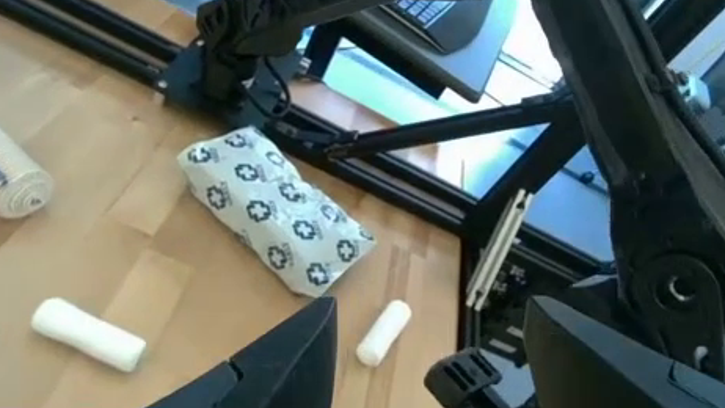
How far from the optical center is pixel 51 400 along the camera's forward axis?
1.158 feet

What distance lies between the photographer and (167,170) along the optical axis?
0.532 meters

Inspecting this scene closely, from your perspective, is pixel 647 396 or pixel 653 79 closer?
pixel 647 396

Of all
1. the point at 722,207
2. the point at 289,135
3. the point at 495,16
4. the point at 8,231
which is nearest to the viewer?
the point at 722,207

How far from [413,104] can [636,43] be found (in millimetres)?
594

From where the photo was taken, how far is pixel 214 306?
45.4cm

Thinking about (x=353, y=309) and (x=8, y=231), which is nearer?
(x=8, y=231)

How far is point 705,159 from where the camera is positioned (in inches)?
9.92

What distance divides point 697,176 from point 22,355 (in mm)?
441

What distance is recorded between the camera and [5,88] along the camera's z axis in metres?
0.509

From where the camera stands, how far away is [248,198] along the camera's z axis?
48.9cm

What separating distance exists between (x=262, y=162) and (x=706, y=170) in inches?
15.65

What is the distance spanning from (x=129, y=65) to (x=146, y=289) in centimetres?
28.8

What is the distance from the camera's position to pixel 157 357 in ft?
1.326

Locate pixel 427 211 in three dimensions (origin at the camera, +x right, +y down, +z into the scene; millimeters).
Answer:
(85, 10, 659)

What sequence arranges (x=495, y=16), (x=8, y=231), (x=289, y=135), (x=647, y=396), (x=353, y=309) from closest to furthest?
(x=647, y=396), (x=8, y=231), (x=353, y=309), (x=289, y=135), (x=495, y=16)

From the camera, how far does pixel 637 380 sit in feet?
0.213

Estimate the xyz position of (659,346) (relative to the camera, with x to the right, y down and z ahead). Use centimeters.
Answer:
(14.2, 6.8, 23.4)

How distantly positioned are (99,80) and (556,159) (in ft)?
1.684

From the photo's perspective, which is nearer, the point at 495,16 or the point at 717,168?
the point at 717,168

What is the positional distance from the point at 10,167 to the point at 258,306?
0.229m

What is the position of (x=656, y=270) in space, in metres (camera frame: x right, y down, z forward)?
(0.139, 0.032, 0.234)

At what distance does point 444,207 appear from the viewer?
2.233ft
